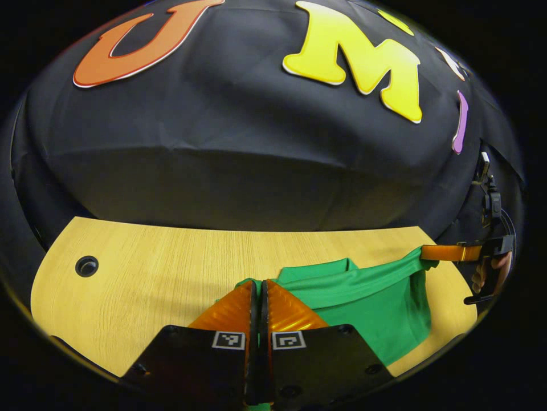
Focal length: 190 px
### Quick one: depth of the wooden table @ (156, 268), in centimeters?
Close to 21.3 centimeters.

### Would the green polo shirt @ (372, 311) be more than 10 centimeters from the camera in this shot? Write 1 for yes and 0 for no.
1

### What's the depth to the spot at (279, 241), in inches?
Depth: 13.3 inches.

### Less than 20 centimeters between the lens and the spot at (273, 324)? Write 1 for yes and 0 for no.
1

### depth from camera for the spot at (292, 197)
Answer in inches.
Roughly 12.7 inches from the viewpoint.

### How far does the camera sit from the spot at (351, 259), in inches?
It's roughly 12.7 inches from the lens.

